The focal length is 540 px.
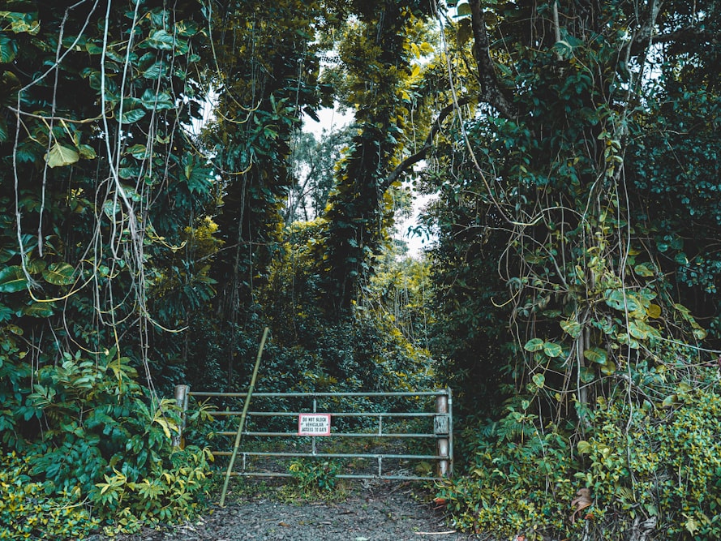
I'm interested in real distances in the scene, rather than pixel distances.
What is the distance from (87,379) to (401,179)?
23.0 ft

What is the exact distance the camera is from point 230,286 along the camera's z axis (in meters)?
8.24

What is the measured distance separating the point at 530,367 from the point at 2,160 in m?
4.36

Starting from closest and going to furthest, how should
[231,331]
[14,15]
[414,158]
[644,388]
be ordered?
[14,15]
[644,388]
[231,331]
[414,158]

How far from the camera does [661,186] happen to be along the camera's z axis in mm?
4482

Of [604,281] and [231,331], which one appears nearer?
[604,281]

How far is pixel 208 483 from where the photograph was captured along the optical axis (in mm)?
4591

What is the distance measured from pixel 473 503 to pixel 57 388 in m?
3.25

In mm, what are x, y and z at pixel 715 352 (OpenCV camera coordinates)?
(2875, 663, 4401)

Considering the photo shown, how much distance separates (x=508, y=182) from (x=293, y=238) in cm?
622

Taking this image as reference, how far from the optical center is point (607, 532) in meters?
3.83

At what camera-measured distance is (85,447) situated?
12.6ft

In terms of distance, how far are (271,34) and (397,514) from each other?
5.17 m

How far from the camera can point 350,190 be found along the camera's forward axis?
952cm

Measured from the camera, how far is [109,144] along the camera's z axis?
4.25 m

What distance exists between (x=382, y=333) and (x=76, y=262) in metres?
7.18

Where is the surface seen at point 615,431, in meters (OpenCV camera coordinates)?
(1.90, 1.20, 4.05)

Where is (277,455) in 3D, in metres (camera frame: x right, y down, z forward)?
(-0.77, 1.71, 5.03)

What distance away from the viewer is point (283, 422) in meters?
8.04

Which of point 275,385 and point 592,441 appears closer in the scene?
point 592,441

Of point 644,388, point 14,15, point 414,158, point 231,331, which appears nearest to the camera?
point 14,15

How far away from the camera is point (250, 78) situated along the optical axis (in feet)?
22.6

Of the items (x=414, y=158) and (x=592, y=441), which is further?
(x=414, y=158)
